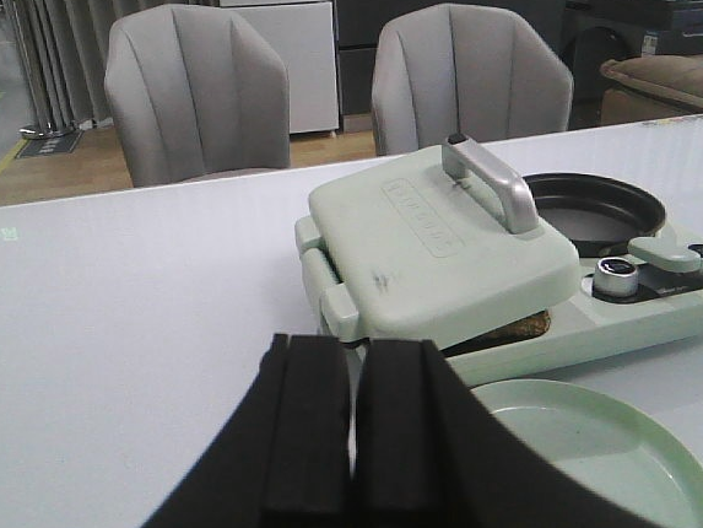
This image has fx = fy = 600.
Of the spot at <118, 287> and the spot at <668, 362>, the shallower in depth is the spot at <668, 362>.
The direct distance between the spot at <264, 68> and the spot at <374, 205> works out to 49.0 inches.
Depth-wise, of the spot at <374, 205> and the spot at <264, 68>, the nearer is the spot at <374, 205>.
